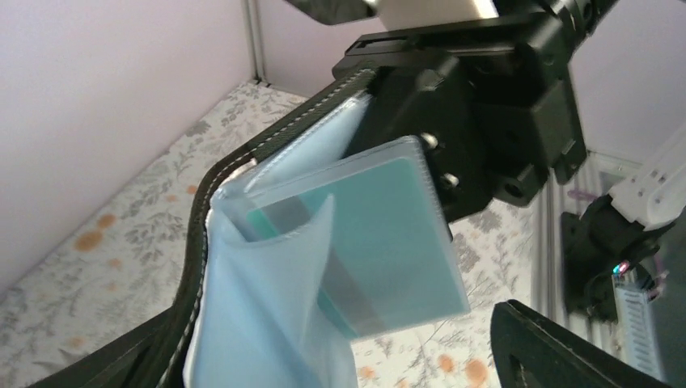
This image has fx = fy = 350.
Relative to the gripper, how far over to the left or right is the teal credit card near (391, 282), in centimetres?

1.5 cm right.

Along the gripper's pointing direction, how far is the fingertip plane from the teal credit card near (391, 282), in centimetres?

2.8 cm.

